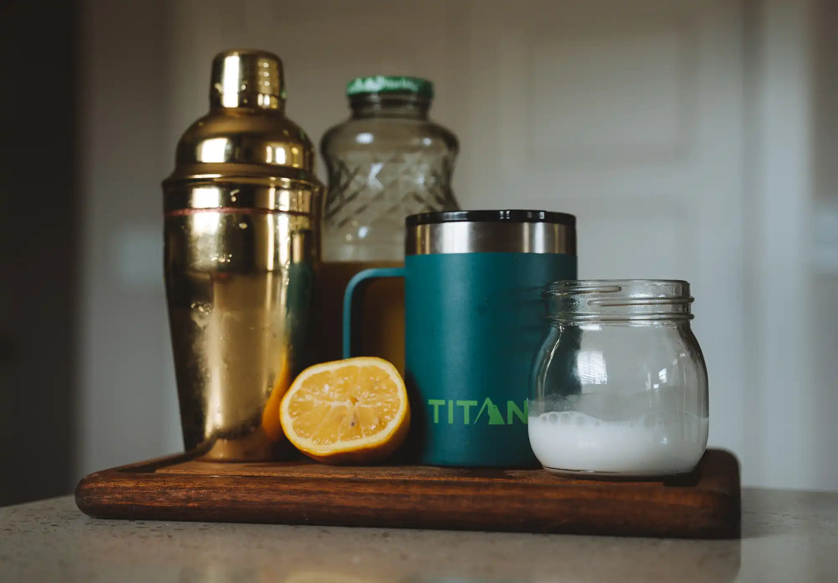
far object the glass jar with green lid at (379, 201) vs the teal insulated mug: the glass jar with green lid
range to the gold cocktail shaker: 76.0 cm
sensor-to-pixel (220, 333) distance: 76.3 cm
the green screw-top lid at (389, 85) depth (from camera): 83.7 cm
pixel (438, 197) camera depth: 85.6 cm
